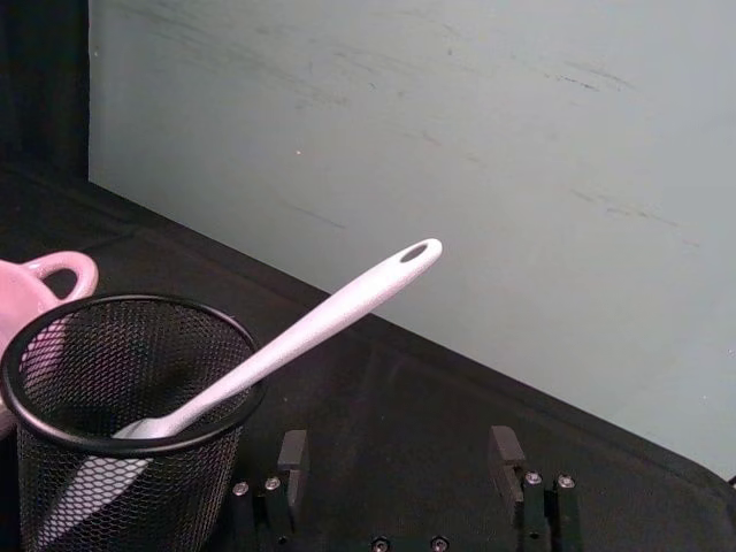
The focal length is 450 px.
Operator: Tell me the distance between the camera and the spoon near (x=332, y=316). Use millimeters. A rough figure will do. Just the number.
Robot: 172
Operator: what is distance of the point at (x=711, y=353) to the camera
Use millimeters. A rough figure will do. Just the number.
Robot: 665
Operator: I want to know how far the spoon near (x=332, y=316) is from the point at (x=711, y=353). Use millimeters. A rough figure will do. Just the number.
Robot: 725
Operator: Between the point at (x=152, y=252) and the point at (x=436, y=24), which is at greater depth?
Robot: point at (x=436, y=24)
